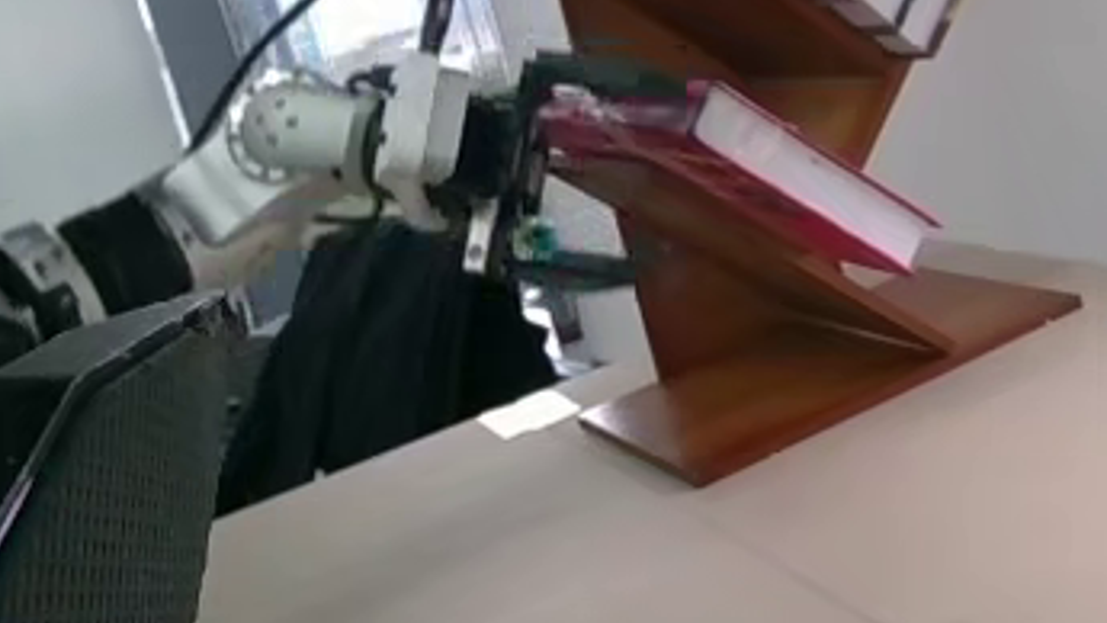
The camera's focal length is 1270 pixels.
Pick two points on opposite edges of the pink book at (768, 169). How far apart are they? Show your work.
Real size ≈ 19.4 cm
Edge pixels: (564, 103), (936, 224)
Size in the image = sqrt((936 - 564)^2 + (224 - 103)^2) = 391 px
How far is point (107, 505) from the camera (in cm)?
7.6
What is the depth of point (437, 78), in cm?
57.4
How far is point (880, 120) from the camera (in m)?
0.721
